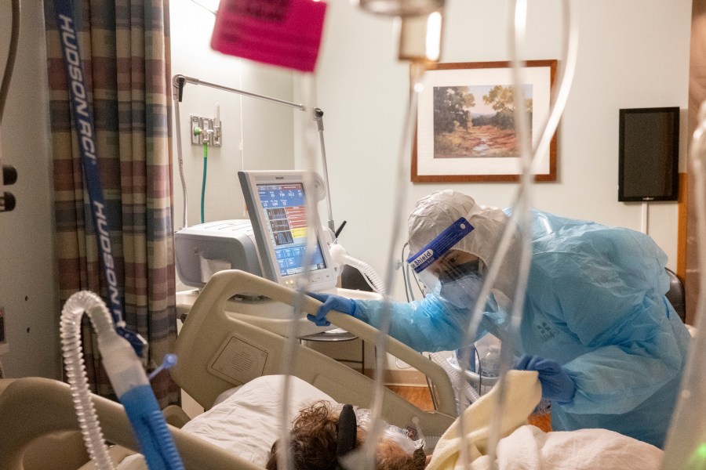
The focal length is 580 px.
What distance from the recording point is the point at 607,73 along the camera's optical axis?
342 centimetres

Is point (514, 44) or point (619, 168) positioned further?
point (619, 168)

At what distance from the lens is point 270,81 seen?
11.3 ft

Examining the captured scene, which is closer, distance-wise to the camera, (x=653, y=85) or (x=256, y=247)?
(x=256, y=247)

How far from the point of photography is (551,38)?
11.3 feet

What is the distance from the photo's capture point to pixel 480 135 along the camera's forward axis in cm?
353

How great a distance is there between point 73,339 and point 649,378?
124 centimetres

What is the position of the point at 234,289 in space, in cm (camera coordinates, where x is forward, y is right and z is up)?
(174, -35, -16)

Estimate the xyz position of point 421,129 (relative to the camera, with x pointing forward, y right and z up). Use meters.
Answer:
(3.59, 0.42, 0.65)

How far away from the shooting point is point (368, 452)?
383 mm

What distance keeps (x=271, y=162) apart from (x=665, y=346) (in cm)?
259

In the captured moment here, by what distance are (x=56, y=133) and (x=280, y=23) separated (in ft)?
4.77

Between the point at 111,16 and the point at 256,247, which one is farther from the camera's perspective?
the point at 256,247

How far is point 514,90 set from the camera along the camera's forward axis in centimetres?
35

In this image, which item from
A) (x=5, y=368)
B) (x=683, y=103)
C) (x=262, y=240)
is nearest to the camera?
(x=5, y=368)

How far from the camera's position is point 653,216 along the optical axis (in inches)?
135

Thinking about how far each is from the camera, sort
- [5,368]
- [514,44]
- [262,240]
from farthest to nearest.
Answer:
1. [262,240]
2. [5,368]
3. [514,44]

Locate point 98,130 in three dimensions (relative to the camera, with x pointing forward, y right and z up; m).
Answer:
(1.69, -0.74, 0.30)

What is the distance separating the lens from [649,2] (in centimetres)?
337

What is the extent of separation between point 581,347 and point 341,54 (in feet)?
8.94

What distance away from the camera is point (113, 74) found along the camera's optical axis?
170 cm

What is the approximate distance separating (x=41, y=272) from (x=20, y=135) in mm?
393

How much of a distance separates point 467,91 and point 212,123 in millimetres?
1614
